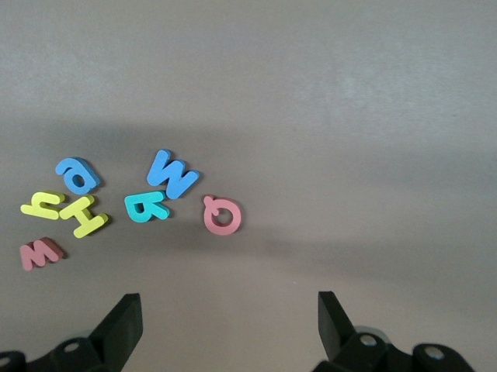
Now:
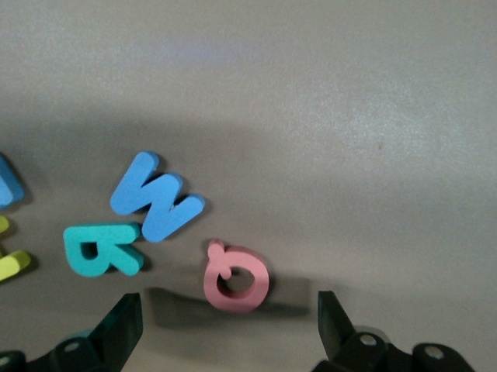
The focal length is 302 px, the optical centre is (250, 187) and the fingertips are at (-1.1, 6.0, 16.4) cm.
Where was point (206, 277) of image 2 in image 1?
[204, 215]
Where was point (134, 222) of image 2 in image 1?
[161, 190]
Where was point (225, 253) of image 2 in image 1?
[214, 201]
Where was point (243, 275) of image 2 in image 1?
[226, 212]
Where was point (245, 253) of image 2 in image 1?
[225, 200]
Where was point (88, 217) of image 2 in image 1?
[136, 189]
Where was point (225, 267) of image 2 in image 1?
[215, 209]
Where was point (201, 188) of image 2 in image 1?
[197, 166]
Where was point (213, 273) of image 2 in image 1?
[208, 213]
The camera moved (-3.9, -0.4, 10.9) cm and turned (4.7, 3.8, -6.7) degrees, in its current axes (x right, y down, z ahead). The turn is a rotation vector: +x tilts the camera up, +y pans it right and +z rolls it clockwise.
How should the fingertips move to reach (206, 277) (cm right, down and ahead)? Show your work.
In image 1: (204, 215)
Lens distortion: small
Without the rotation = (204, 215) rotated by (-4.7, -3.8, 6.7) degrees = (178, 234)
Shift in y = 234 - 277 = -43 px
Pixels from centre = 234 - 187 = 47 px
Depth = (focal length * move down - pixels from centre * move ahead) / shift = (302 * (-0.4) - 47 * 10.9) / (-43) = (-120.8 - 512.3) / (-43) = -633.1 / (-43) = 14.7 cm
Right of the camera = (x - centre x) * depth / focal length = (206 - 250) * 14.7 / 302 = -2.1 cm
Down from the camera = (y - centre y) * depth / focal length = (277 - 187) * 14.7 / 302 = 4.4 cm
From the fingertips = (right, down, depth) - fingertips = (-2.1, 4.4, 14.7) - (-1.1, 6.0, 16.4) = (-1.0, -1.6, -1.7) cm
Between the fingers? maybe
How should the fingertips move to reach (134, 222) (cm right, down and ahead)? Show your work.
In image 1: (161, 190)
Lens distortion: small
Without the rotation = (161, 190) rotated by (-4.7, -3.8, 6.7) degrees = (137, 203)
Shift in y = 203 - 222 = -19 px
Pixels from centre = 203 - 187 = 16 px
Depth = (focal length * move down - pixels from centre * move ahead) / shift = (302 * (-0.4) - 16 * 10.9) / (-19) = (-120.8 - 174.4) / (-19) = -295.2 / (-19) = 15.5 cm
Right of the camera = (x - centre x) * depth / focal length = (134 - 250) * 15.5 / 302 = -6.0 cm
Down from the camera = (y - centre y) * depth / focal length = (222 - 187) * 15.5 / 302 = 1.8 cm
From the fingertips = (right, down, depth) - fingertips = (-6.0, 1.8, 15.5) - (-1.1, 6.0, 16.4) = (-4.9, -4.2, -0.9) cm
Between the fingers? no
